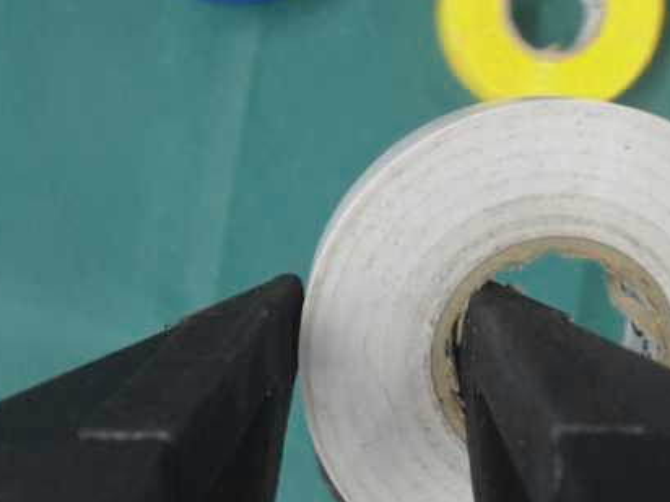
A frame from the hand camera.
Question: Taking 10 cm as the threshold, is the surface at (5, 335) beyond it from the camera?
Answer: Yes

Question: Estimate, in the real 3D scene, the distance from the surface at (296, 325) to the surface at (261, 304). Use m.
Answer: 0.020

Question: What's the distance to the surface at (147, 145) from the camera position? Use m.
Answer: 0.360

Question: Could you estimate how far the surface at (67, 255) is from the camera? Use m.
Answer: 0.364

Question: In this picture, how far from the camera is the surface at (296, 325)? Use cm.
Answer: 15.3

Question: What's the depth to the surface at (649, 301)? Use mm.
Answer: 145

